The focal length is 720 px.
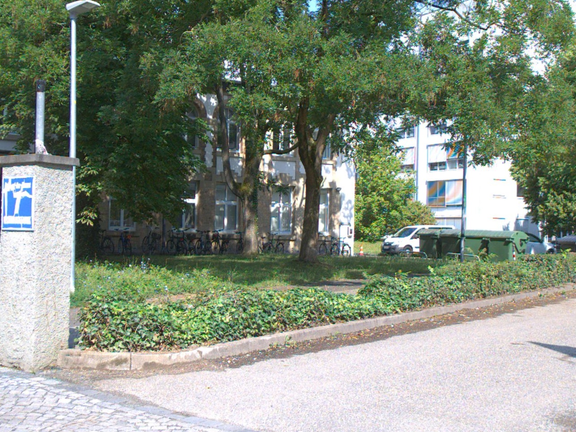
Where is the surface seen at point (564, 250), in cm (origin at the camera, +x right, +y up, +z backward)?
(818, -97, -2199)

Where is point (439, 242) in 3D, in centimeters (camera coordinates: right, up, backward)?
(655, -108, -3178)

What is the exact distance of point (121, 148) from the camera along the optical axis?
17443 mm

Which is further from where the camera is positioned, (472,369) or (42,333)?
(472,369)

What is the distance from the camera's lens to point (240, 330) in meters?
8.15

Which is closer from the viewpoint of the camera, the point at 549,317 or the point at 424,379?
the point at 424,379

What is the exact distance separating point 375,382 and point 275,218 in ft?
95.5

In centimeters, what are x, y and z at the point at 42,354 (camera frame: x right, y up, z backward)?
(-242, -131, -700)

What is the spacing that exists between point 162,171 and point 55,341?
1208 centimetres

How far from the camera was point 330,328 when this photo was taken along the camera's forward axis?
9452mm

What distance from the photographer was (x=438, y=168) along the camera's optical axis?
6481 centimetres

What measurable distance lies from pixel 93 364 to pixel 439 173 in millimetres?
59982

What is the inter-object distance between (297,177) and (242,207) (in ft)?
10.8

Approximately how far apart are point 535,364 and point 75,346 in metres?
5.05

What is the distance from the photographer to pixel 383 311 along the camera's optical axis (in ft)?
36.3

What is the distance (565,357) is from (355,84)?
19.4 feet

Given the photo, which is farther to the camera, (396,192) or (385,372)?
(396,192)

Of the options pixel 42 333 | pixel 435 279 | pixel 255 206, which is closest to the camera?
pixel 42 333

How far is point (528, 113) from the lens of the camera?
16.6 m

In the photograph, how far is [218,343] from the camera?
7.65 m

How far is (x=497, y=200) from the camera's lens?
6166cm

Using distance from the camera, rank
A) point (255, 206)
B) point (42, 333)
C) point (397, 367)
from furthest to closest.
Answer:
1. point (255, 206)
2. point (397, 367)
3. point (42, 333)

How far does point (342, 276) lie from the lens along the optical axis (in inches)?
715
